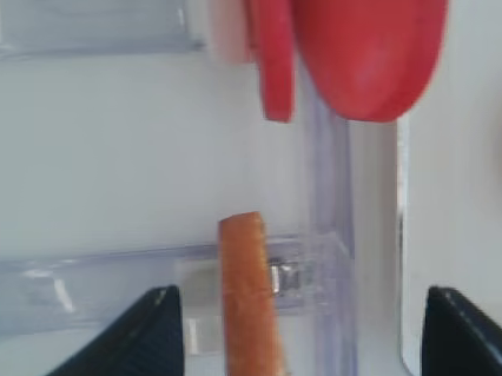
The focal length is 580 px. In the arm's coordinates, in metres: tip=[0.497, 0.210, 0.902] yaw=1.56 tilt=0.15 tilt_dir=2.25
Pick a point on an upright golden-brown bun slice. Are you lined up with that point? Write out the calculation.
Upright golden-brown bun slice: at (257, 357)
Where the gripper would land: (265, 162)
Offset right in the picture: about -0.009 m
Offset up in the picture: about -0.030 m
Picture right, in the arm's axes = (cos(yaw), sin(yaw)) = (cos(1.56), sin(1.56)) = (0.011, 1.000)
Picture up, in the arm's axes = (-sin(yaw), cos(yaw)) = (-1.000, 0.011)
Move = offset right * picture right + offset up * picture up = -0.009 * (0.011, 1.000) + (-0.030) * (-1.000, 0.011) = (0.030, -0.009) m
New position = tip + move = (0.497, 0.210) + (0.030, -0.009) = (0.527, 0.201) m
Distance to move = sqrt(0.030^2 + (-0.009)^2) = 0.031 m
Lined up (within 0.02 m)? 0.031 >= 0.02, so no
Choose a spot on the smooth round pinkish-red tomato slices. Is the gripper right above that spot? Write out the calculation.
Smooth round pinkish-red tomato slices: at (363, 15)
Where the gripper would land: (265, 162)
Offset right in the picture: about 0.023 m
Offset up in the picture: about 0.059 m
Picture right, in the arm's axes = (cos(yaw), sin(yaw)) = (cos(1.56), sin(1.56)) = (0.011, 1.000)
Picture up, in the arm's axes = (-sin(yaw), cos(yaw)) = (-1.000, 0.011)
Move = offset right * picture right + offset up * picture up = 0.023 * (0.011, 1.000) + 0.059 * (-1.000, 0.011) = (-0.059, 0.024) m
New position = tip + move = (0.497, 0.210) + (-0.059, 0.024) = (0.438, 0.234) m
Distance to move = sqrt((-0.059)^2 + 0.024^2) = 0.064 m
Lined up (within 0.02 m)? 0.064 >= 0.02, so no
